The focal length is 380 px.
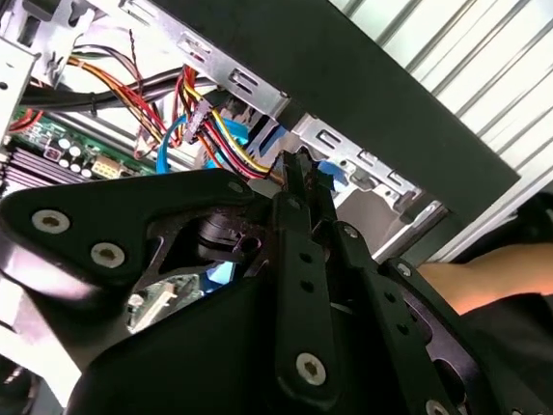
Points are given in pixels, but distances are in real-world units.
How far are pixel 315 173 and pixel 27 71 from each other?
11.7cm

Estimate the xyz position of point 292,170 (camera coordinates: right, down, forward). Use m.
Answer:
(0.006, -0.014, 0.149)

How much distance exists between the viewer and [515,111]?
0.386 m

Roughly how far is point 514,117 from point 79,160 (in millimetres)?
423

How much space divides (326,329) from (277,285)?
1.4 centimetres

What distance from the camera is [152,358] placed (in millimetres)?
61

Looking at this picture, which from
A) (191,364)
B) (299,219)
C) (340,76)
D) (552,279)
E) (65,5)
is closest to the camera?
(191,364)

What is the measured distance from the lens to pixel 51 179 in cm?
32.4

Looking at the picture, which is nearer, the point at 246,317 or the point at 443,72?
the point at 246,317

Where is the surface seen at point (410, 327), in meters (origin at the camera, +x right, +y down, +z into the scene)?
(0.030, 0.027, 0.086)

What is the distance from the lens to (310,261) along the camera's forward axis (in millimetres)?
93

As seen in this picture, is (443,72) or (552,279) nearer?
(443,72)

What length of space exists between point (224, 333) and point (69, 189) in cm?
4.3

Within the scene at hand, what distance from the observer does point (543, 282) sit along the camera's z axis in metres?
0.549

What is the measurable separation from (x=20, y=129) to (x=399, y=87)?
0.882 feet

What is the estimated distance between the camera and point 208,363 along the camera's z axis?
6.5 centimetres

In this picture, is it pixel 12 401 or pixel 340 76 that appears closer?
pixel 340 76

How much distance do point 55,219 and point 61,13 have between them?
0.207 m

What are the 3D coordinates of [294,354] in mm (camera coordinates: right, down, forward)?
(3, 25, 65)

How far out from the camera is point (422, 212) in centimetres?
21.3

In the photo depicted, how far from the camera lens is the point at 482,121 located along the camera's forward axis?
1.274ft

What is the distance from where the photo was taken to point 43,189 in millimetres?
74

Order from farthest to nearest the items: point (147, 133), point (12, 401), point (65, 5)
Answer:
point (12, 401) → point (147, 133) → point (65, 5)
